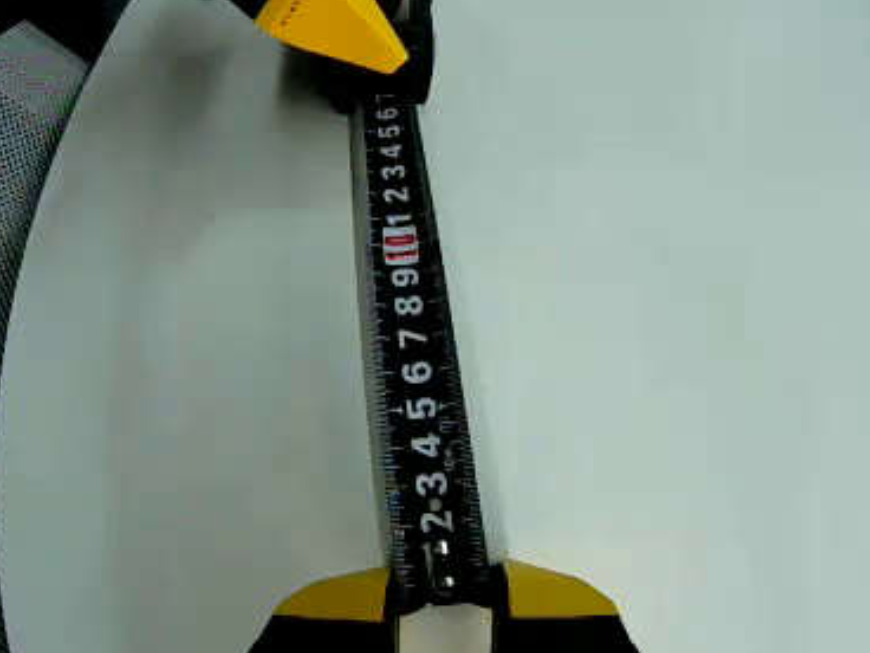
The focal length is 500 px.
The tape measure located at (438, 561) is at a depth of 10.6 cm.
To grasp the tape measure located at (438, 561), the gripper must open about 2.3 cm.
